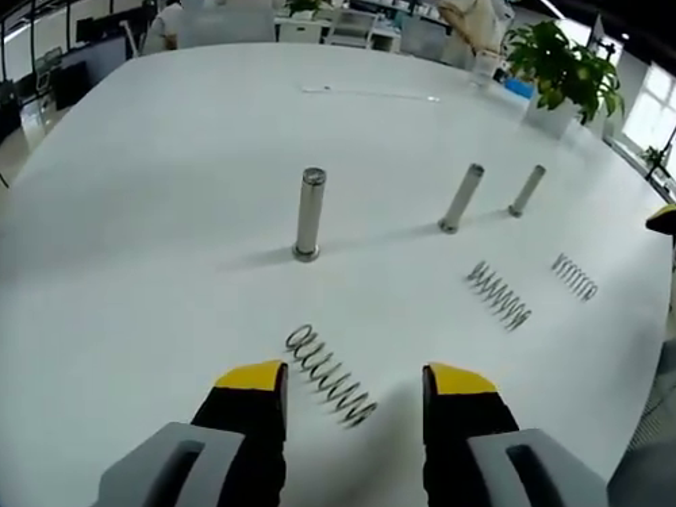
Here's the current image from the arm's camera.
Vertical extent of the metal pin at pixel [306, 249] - 5.9 centimeters
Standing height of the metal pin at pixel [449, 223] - 5.8 centimeters
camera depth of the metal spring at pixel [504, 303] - 17.9 centimeters
